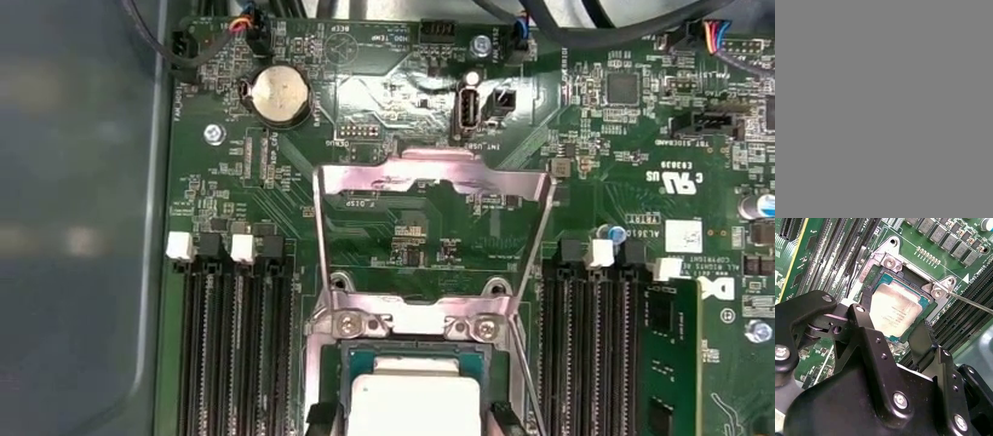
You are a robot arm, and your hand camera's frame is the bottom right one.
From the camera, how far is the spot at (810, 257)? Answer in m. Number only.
0.133

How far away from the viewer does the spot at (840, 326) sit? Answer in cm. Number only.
10.5

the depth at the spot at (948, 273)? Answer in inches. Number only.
5.7

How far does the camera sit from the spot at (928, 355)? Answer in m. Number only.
0.122

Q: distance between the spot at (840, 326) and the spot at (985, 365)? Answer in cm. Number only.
13.3

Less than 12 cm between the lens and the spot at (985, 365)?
No.

